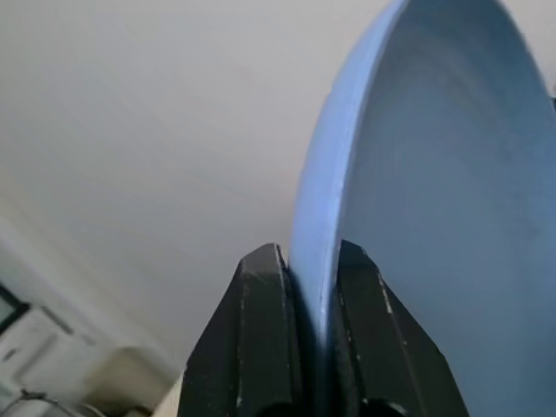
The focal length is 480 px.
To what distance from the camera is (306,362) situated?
0.07m

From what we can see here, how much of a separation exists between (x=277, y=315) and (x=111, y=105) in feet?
3.03

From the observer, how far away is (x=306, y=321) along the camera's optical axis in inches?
2.84

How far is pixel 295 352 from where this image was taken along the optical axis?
6.4 centimetres

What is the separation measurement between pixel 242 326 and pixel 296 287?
0.046 ft

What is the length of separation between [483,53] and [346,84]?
10.3 cm

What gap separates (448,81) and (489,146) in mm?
42

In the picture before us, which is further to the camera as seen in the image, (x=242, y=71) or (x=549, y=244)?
(x=242, y=71)

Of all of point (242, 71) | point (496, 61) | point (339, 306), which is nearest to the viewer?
point (339, 306)

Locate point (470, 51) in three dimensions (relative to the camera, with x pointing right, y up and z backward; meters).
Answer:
(0.062, 0.051, -0.163)

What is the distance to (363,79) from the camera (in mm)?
83

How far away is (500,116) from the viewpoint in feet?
0.62

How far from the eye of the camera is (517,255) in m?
0.20

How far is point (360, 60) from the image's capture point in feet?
0.29

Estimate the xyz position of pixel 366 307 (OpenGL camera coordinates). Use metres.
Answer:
(0.013, -0.014, -0.070)

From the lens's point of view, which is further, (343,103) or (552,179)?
(552,179)

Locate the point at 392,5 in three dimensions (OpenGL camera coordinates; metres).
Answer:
(0.023, 0.042, -0.102)

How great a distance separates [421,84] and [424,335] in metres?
0.10

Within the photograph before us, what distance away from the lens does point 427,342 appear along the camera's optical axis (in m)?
0.07

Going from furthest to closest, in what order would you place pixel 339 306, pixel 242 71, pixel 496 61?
pixel 242 71
pixel 496 61
pixel 339 306

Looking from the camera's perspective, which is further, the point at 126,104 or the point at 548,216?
the point at 126,104

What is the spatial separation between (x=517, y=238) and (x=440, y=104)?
0.08m

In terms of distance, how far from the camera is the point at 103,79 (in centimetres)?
87.5
